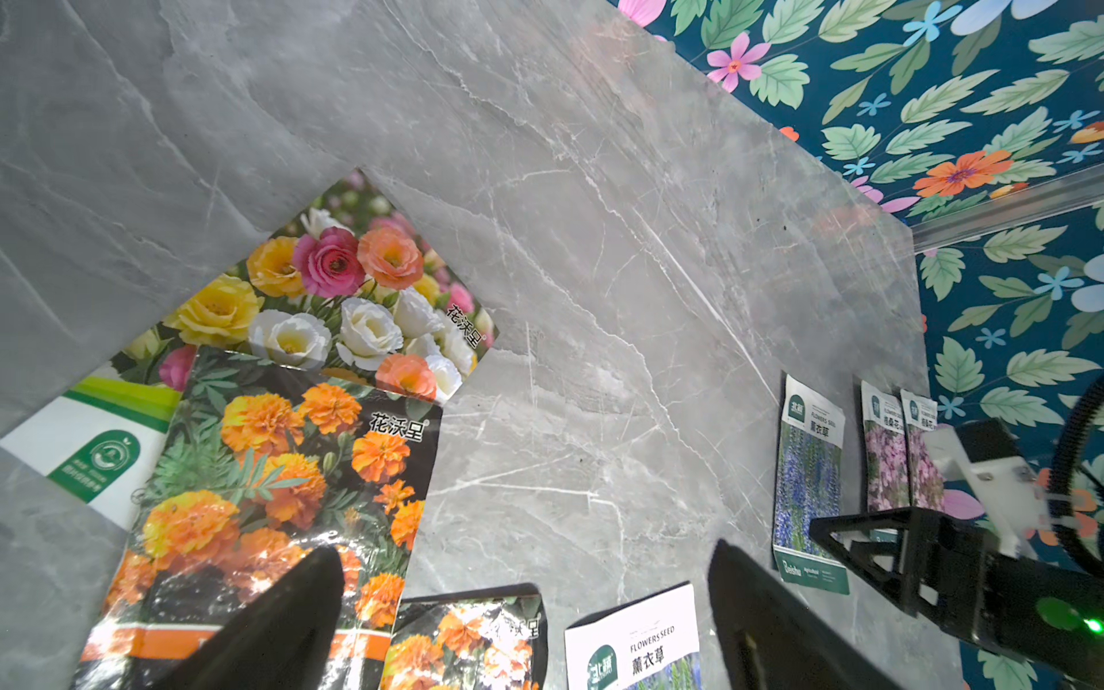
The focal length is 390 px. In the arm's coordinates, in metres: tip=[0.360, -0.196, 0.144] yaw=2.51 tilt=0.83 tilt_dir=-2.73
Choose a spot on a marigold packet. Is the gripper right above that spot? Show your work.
Marigold packet: at (296, 461)
Spot straight below the gripper: (420, 501)
Gap right in the image ≈ -0.057 m
Gap up in the image ≈ 0.019 m
Image right, in the arm's axes = (cos(yaw), sin(yaw)) = (cos(2.51), sin(2.51)) = (-0.807, 0.590)
Image up, in the arm's axes = (-sin(yaw), cos(yaw)) = (-0.590, -0.807)
Move = gap right * image right + gap up * image up = -0.057 * (-0.807, 0.590) + 0.019 * (-0.590, -0.807) = (0.035, -0.049) m
Target = tip + move = (0.360, -0.196) + (0.035, -0.049) = (0.395, -0.245) m
Distance to move = sqrt(0.035^2 + (-0.049)^2) = 0.060 m
Lined up (within 0.02 m)? 0.060 >= 0.02, so no
